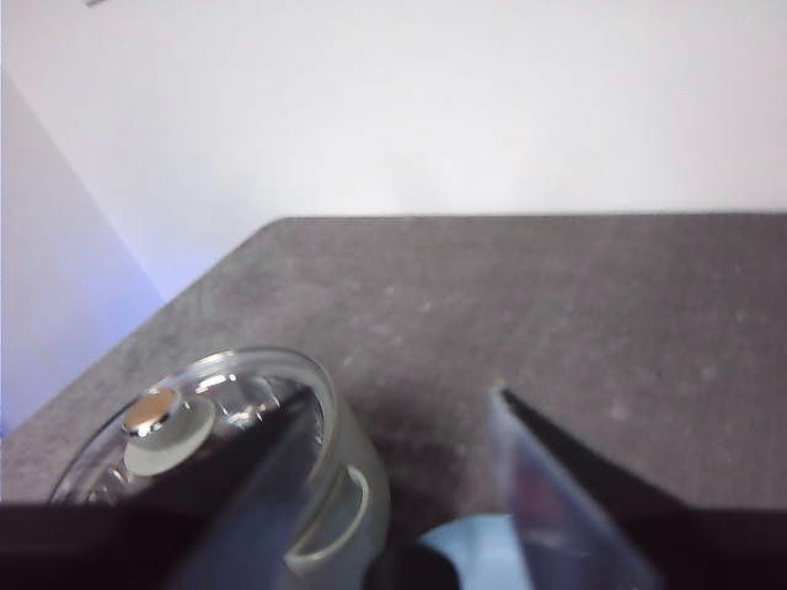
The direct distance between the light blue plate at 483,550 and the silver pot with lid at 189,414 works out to 240 millimetres.
